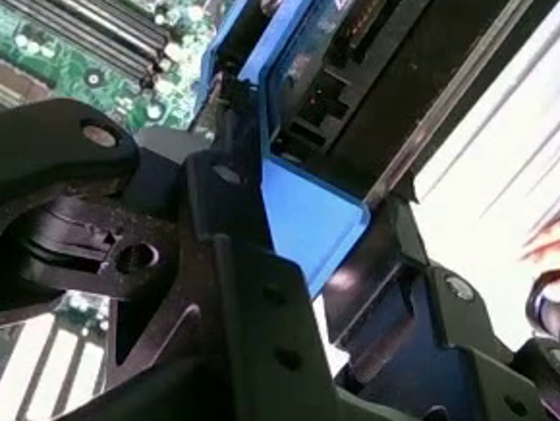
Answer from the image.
Checking the spot at pixel (10, 365) against the spot at pixel (103, 201), the one with less depth is the spot at pixel (103, 201).
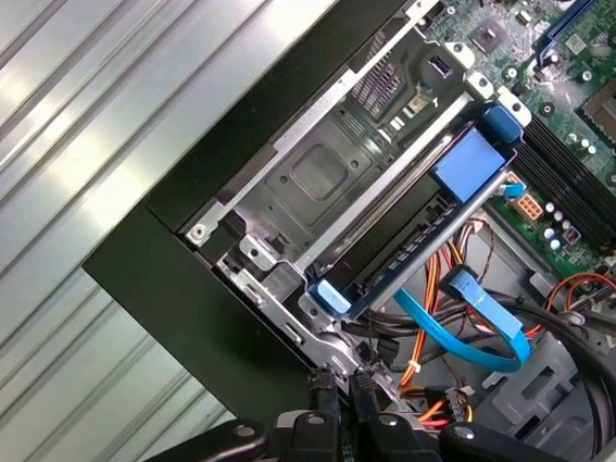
Checking the spot at pixel (146, 313) against the spot at pixel (108, 451), the one with less depth is the spot at pixel (146, 313).
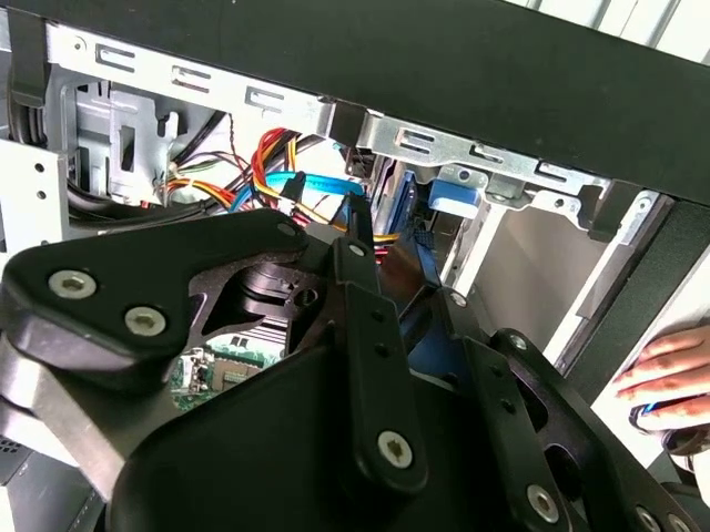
Checking the spot at pixel (392, 74) against the spot at pixel (144, 96), the one with less depth is the spot at pixel (392, 74).
